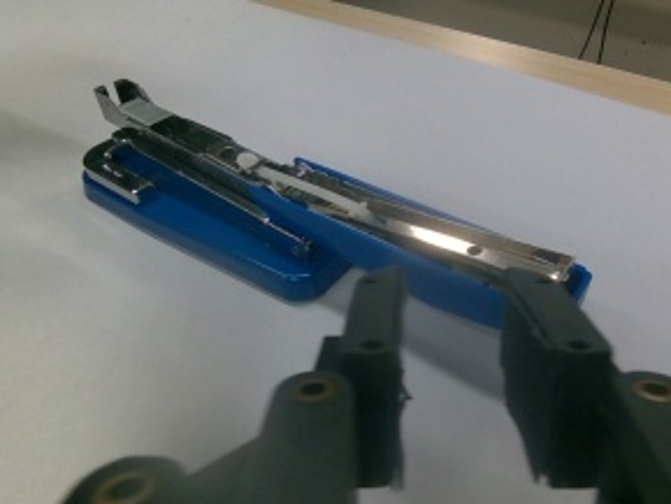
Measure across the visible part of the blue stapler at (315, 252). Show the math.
Physical size: about 4.6 cm
Opposite edges: (296, 301), (345, 178)
Apparent size = sqrt((345 - 296)^2 + (301 - 178)^2) = 132 px
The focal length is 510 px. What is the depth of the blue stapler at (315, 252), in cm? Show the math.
Distance from the camera = focal length * physical size / apparent size = 510 * 4.6 / 132 = 17.8 cm
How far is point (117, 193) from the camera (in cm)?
20.8
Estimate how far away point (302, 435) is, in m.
0.06
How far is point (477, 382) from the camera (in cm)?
15.6
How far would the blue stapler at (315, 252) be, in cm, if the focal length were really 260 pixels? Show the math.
Distance from the camera = focal length * physical size / apparent size = 260 * 4.6 / 132 = 9.1 cm
